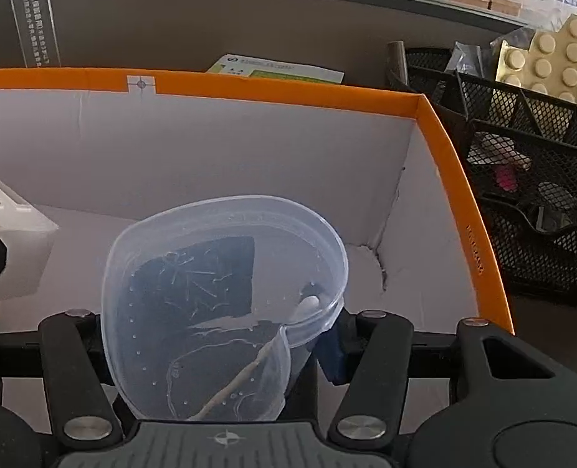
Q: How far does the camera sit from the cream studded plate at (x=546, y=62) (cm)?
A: The depth is 25.5 cm.
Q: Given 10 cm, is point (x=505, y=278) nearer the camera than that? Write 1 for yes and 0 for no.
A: 0
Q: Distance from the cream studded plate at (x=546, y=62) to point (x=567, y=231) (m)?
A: I'd say 0.109 m.
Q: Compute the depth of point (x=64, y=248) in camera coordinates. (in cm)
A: That's 25.2 cm.
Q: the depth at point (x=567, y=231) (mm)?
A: Estimated at 237 mm.
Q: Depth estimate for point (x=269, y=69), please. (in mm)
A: Approximately 304 mm.
